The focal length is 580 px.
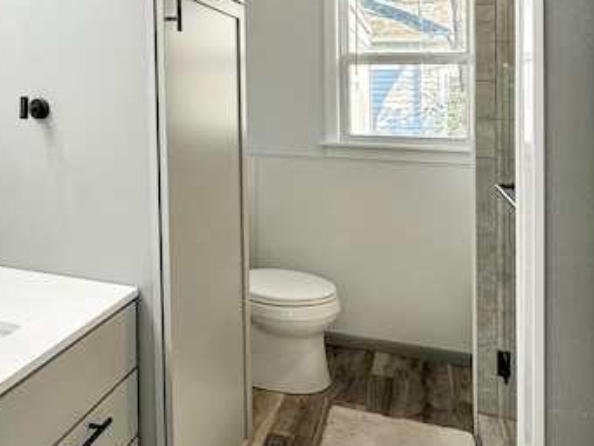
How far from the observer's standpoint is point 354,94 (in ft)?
10.2

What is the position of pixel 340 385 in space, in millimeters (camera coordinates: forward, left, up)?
(2858, -197, -756)

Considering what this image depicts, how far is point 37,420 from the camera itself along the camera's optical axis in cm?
107

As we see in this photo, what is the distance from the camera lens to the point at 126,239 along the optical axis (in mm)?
1426

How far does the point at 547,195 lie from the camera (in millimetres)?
1089

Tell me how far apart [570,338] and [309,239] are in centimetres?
214

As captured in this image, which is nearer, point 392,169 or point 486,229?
point 486,229

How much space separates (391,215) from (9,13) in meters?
2.13

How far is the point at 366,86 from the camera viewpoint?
3.09 meters

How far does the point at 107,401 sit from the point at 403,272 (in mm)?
2036

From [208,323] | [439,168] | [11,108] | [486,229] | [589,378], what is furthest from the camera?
[439,168]

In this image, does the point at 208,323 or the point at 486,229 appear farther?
the point at 486,229

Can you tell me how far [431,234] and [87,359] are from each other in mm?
2128

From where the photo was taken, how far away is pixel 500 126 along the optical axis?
226 cm

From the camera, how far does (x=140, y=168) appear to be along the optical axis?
4.54 ft

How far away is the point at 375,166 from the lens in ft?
10.0

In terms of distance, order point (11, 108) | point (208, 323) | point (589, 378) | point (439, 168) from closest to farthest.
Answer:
point (589, 378) < point (11, 108) < point (208, 323) < point (439, 168)

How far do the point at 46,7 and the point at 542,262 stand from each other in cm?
127

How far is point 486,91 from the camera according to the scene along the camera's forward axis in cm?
225

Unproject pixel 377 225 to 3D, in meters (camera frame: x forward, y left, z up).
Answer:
(3.10, -0.41, 0.00)

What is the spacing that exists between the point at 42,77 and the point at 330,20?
1.93 metres

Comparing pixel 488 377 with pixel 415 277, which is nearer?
pixel 488 377

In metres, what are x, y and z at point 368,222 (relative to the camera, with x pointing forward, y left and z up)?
(3.11, -0.37, 0.02)
